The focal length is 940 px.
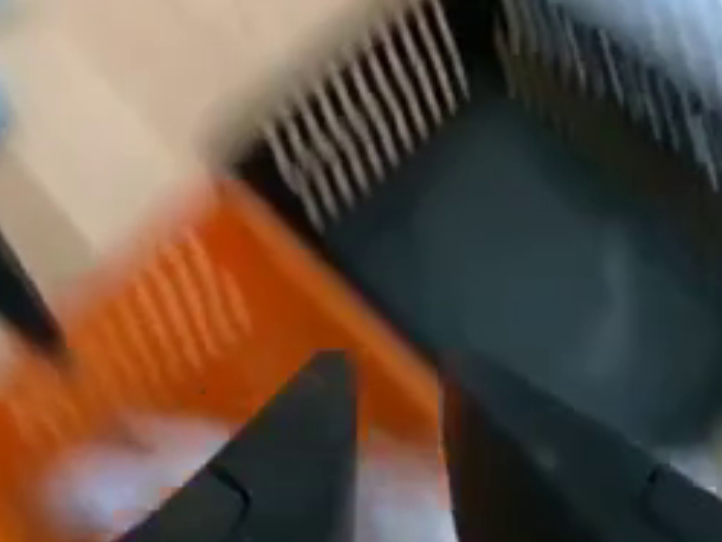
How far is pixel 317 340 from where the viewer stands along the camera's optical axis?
11.56 inches

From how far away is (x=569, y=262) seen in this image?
297 millimetres

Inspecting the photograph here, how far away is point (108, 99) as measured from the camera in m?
0.363

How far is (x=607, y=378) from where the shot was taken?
0.920 ft

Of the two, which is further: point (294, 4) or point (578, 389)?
point (294, 4)

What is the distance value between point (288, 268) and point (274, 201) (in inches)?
1.80

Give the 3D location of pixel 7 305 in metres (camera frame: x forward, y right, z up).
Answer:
(0.180, -0.069, -0.007)

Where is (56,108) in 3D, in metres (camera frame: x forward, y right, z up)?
(0.366, -0.123, 0.065)

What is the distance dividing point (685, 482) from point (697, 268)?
0.227 m

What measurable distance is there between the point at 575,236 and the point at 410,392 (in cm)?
9.6

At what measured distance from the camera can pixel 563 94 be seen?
29.9 centimetres

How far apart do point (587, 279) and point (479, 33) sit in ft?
0.285

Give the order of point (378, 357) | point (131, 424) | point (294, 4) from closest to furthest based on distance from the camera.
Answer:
1. point (378, 357)
2. point (131, 424)
3. point (294, 4)

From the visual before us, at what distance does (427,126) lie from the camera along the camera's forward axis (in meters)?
0.319

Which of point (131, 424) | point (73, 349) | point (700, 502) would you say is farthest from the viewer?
point (131, 424)

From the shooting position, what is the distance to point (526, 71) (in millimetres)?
306

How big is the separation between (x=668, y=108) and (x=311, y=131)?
104 millimetres

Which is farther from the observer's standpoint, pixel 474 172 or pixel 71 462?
pixel 474 172

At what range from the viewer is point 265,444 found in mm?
78

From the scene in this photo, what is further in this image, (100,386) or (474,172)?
(474,172)

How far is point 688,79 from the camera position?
25.1 centimetres

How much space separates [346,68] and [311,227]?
5.5 centimetres

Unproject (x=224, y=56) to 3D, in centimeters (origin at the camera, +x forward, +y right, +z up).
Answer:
(36.0, -5.4, 8.4)
